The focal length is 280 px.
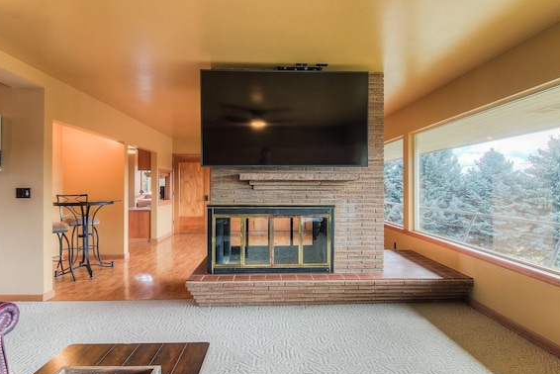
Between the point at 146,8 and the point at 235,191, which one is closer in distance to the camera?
the point at 146,8

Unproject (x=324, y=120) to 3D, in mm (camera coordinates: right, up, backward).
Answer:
(484, 734, -3183)

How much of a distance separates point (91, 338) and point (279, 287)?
1738mm

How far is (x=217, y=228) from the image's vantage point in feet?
10.6

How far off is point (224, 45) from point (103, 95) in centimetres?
232

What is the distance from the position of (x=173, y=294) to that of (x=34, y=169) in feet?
6.85

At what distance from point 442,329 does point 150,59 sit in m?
3.77

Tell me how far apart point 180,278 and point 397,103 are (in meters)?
4.22

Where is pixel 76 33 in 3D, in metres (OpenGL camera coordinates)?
(-1.71, 1.29, -2.38)

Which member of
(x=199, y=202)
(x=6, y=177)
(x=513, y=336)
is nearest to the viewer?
(x=513, y=336)

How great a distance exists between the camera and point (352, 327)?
259cm

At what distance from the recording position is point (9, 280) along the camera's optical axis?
3054 mm

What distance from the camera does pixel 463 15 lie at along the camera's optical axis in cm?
225

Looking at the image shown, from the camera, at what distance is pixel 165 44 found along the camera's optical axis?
2.57 m

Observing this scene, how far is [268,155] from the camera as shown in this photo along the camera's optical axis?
10.3 ft

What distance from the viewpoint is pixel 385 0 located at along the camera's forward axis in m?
2.06

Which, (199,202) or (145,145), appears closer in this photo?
(145,145)

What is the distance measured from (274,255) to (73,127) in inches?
122

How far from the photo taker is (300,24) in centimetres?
232

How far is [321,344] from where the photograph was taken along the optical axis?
228 cm

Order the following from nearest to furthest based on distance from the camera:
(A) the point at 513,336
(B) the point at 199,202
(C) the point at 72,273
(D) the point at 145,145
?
(A) the point at 513,336 < (C) the point at 72,273 < (D) the point at 145,145 < (B) the point at 199,202

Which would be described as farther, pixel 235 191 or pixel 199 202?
pixel 199 202

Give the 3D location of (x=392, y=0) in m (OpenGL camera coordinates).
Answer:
(0.79, 1.31, -2.06)
